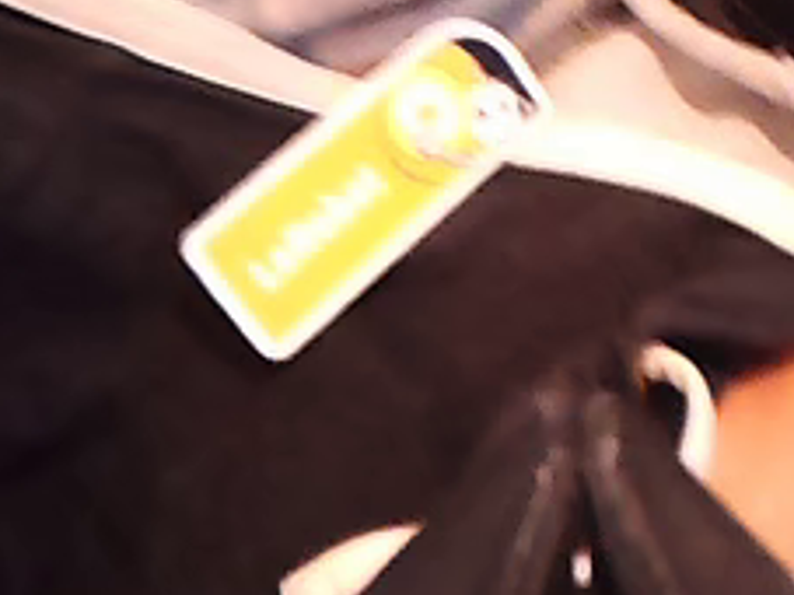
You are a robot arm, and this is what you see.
Q: Grasp planning: width of the yellow tag in metres? No need to be exact. Number only.
A: 0.04
Q: Could you tell me how long the yellow tag is in the real world in metres? No need to be exact. Number only.
A: 0.10
